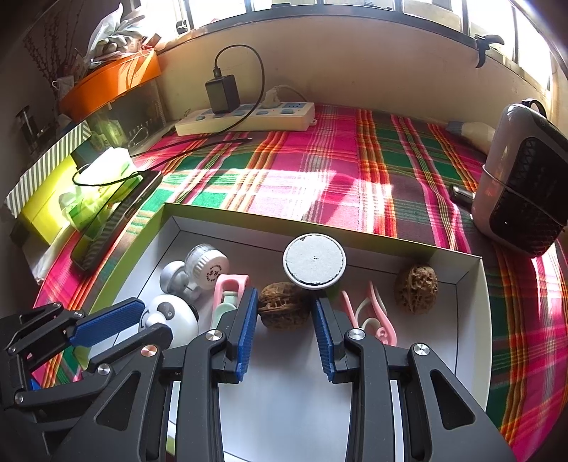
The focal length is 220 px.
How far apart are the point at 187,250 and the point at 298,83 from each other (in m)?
0.37

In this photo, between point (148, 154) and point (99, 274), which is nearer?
point (99, 274)

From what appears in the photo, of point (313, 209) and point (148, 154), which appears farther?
point (148, 154)

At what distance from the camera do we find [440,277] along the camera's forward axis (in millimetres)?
120

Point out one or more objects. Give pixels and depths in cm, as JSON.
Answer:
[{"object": "walnut", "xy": [282, 310], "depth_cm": 10.8}]

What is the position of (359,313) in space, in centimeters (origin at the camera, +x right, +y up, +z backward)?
(4.4, -4.3, -11.5)

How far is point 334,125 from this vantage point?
0.30 metres

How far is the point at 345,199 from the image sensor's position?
0.19 meters

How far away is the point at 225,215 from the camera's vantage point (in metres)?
0.15

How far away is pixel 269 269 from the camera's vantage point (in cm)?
15.0

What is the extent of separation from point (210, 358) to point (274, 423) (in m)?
0.07

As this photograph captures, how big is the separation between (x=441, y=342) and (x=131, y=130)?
57.8 cm

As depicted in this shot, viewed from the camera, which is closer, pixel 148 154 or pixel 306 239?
pixel 306 239

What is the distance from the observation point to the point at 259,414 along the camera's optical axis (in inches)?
3.64

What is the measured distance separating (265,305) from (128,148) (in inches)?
18.30

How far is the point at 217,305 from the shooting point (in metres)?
0.12

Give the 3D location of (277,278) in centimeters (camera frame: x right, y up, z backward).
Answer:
(-0.3, -2.7, -14.5)

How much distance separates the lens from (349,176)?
208mm
